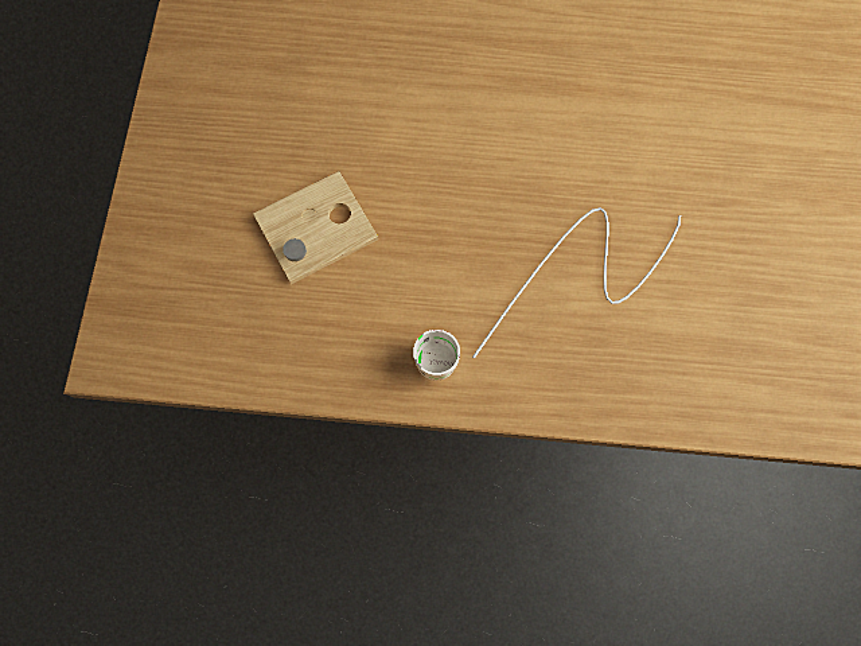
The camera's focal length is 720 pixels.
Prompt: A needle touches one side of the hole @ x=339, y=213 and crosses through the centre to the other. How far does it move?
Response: 2.9 cm

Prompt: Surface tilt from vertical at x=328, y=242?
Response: 90°

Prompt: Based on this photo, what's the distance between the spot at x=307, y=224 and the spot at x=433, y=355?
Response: 23.5 cm

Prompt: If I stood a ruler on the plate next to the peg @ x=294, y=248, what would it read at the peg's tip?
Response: 0.8 cm

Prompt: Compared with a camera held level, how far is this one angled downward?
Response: 73°

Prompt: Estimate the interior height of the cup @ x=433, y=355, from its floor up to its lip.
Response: 4.1 cm

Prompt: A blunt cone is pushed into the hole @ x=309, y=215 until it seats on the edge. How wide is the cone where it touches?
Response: 2.0 cm

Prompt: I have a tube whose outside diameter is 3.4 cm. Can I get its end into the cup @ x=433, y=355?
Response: Yes

